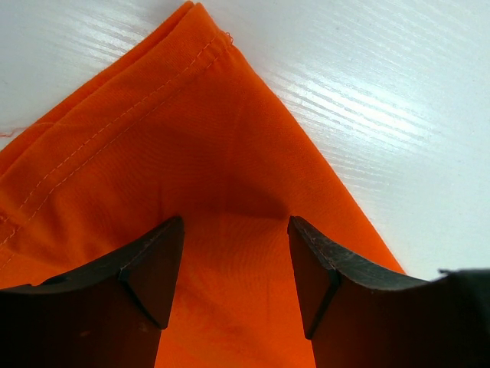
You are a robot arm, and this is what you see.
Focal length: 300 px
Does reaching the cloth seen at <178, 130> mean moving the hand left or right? Left.
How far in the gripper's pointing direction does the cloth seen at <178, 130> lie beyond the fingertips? Roughly 1.8 cm.
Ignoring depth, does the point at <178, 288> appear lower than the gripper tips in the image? Yes.
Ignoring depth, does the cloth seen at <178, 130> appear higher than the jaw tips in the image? Yes.
